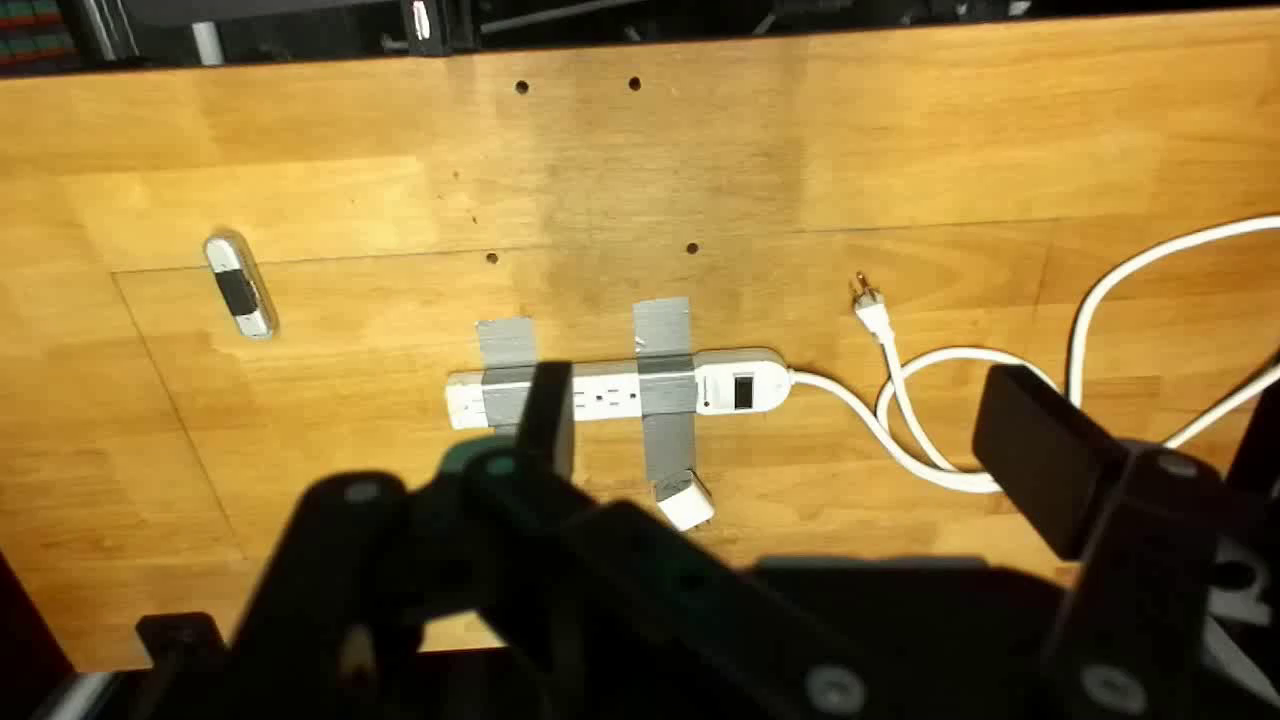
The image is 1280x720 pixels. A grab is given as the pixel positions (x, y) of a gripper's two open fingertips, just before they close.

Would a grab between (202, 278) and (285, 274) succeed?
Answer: Yes

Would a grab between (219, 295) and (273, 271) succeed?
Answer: Yes

